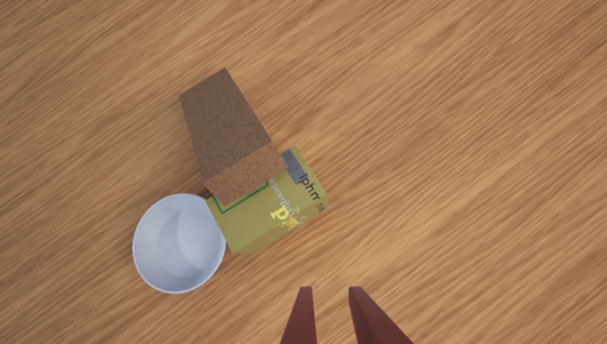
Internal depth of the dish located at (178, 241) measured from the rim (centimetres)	1.6
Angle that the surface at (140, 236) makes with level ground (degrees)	67
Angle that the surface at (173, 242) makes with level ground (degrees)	0
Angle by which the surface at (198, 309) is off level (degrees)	0
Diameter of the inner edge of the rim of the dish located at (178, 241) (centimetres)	7.0
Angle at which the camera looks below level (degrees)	75
